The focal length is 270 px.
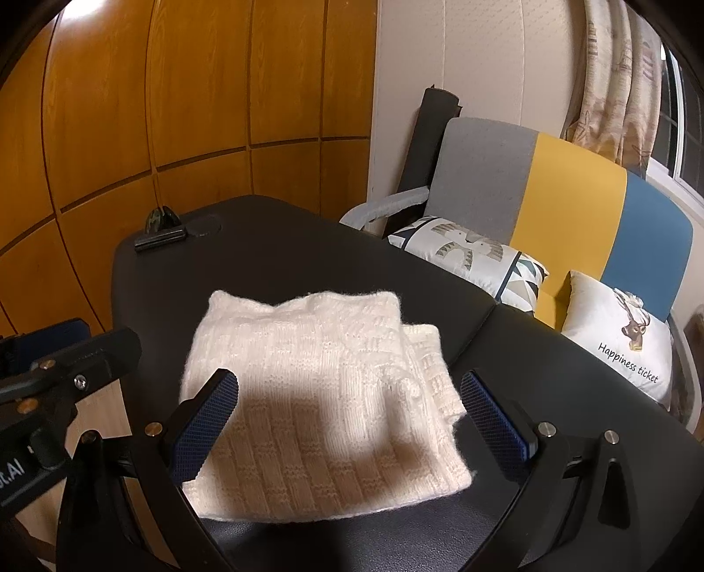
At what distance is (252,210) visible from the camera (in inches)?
30.69

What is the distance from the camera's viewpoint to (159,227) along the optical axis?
0.597 meters

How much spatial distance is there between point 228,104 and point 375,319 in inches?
39.97

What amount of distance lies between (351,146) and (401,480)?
1.499 meters

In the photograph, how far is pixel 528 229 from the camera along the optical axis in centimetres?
78.6

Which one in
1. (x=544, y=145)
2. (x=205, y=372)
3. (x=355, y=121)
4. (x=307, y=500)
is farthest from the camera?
(x=355, y=121)

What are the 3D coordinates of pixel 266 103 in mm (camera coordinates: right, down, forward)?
(-337, -778, 876)

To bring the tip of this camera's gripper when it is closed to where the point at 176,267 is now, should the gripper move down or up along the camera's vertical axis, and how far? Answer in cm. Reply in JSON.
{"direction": "up", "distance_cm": 9.1}

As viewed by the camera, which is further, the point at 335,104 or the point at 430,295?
the point at 335,104

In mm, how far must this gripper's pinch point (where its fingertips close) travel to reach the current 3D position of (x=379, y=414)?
87

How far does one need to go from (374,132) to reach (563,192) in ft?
3.589

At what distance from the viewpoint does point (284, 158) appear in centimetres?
107.9

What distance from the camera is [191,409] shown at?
74mm

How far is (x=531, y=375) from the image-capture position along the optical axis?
0.307m

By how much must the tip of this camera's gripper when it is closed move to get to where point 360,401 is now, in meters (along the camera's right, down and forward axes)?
(0.008, 0.047, 0.068)

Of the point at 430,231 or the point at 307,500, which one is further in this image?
the point at 430,231

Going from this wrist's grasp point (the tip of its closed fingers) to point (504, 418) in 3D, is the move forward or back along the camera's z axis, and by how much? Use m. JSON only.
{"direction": "back", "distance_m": 0.059}

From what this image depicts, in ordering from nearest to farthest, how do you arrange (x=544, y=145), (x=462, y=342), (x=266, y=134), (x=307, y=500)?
(x=307, y=500), (x=462, y=342), (x=544, y=145), (x=266, y=134)

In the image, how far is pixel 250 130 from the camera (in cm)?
89.3

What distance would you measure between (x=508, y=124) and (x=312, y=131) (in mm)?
871

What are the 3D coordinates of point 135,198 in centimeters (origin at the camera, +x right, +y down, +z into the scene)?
(-74.6, -33.0, 68.1)

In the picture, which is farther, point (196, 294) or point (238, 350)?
point (196, 294)

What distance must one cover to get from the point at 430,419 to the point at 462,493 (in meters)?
0.103

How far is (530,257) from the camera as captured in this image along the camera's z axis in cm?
75.8

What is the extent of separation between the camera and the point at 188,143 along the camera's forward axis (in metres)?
0.740

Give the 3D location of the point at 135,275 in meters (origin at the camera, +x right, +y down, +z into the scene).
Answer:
(-0.485, -0.039, 0.472)

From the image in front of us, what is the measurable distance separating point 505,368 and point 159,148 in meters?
1.120
